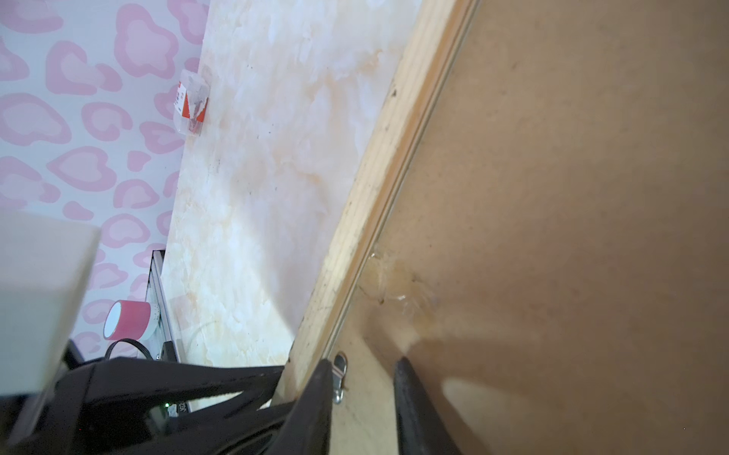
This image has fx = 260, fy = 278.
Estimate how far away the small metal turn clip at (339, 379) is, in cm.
12.0
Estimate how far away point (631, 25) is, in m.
0.061
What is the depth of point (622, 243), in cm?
6.1
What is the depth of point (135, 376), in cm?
10.8
